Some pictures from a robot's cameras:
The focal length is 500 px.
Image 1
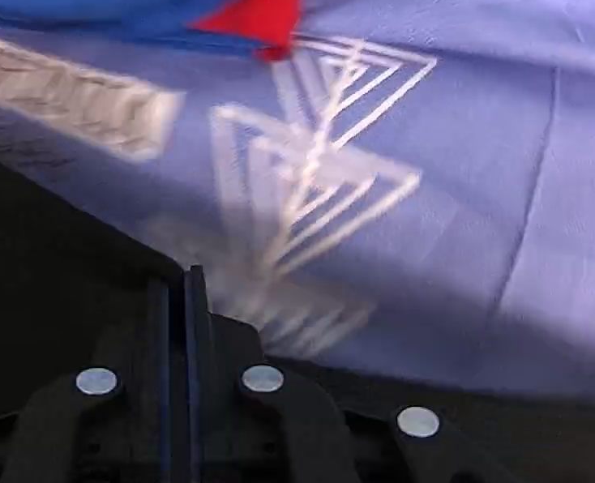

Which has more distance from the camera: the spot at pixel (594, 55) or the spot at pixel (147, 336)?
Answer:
spot at pixel (594, 55)
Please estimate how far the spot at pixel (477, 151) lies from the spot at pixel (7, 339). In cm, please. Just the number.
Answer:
19.6
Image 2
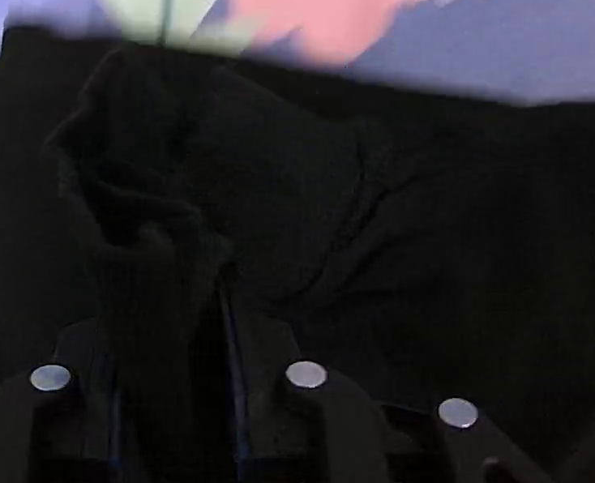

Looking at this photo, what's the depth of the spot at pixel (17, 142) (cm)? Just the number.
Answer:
18.3
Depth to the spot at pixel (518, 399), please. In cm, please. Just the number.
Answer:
13.4
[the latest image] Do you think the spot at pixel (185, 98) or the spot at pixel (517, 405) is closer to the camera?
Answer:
spot at pixel (517, 405)
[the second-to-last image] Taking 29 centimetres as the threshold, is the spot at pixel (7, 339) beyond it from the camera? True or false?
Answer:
False
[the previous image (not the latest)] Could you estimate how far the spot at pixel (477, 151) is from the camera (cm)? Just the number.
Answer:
20.3
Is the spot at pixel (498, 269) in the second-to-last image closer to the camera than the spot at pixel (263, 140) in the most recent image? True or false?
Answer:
False
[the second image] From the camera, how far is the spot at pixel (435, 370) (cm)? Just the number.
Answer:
14.3
